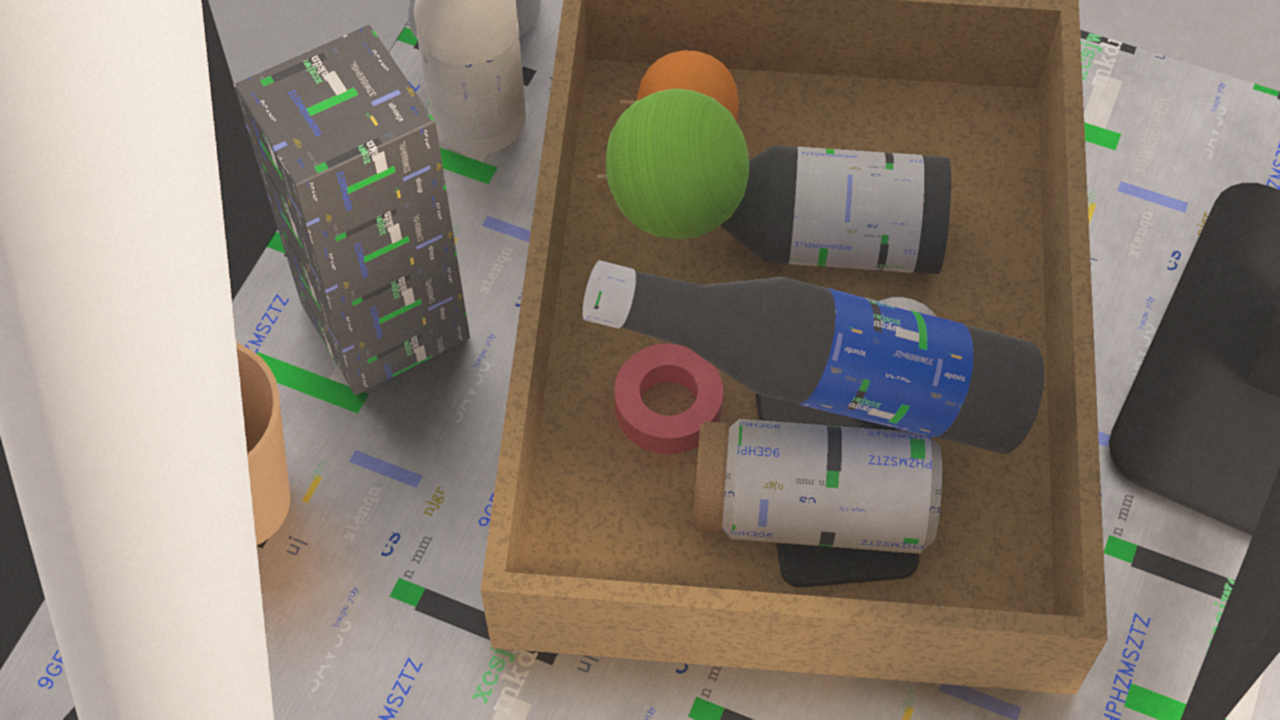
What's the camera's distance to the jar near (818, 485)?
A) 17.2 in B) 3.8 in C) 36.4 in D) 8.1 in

C

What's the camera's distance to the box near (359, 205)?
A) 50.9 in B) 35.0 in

B

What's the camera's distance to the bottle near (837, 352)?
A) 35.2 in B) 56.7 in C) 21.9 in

A

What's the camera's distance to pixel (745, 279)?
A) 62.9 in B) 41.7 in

B

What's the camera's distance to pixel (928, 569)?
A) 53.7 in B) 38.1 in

B

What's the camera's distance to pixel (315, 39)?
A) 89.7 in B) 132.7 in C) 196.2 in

A

